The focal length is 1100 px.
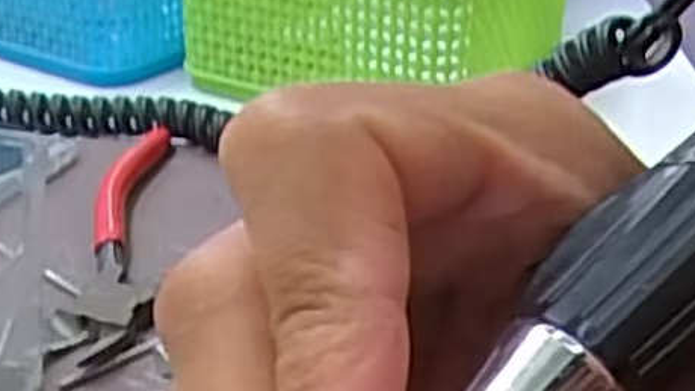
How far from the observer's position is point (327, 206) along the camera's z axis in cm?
12.1

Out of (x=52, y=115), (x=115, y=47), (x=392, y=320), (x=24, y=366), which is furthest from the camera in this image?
(x=115, y=47)

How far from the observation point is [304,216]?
12.1 centimetres

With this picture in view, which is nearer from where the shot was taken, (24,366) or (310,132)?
(310,132)

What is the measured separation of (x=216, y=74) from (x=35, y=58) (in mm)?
81

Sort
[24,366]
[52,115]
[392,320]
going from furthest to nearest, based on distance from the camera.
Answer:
[52,115] → [24,366] → [392,320]

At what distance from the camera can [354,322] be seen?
11.7 cm

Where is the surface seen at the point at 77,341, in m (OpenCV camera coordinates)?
(-0.068, 0.037, 0.282)

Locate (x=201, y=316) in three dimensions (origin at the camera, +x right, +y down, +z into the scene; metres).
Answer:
(-0.017, 0.014, 0.131)

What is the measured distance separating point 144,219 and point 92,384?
8.6cm

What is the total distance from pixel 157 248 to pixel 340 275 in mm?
216

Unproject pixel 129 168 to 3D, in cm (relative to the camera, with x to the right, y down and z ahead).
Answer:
(-7.2, -0.9, 36.5)

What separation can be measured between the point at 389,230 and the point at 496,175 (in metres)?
0.022

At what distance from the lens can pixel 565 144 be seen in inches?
5.73

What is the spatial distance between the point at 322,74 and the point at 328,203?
1.004ft

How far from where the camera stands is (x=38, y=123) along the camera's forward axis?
1.339 feet

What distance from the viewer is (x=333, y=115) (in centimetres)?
12.4

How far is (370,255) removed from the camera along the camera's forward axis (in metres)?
0.120

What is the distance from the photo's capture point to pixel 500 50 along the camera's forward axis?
42.5cm

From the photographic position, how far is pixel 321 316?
11.9cm

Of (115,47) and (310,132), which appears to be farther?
(115,47)

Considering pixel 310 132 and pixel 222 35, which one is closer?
pixel 310 132
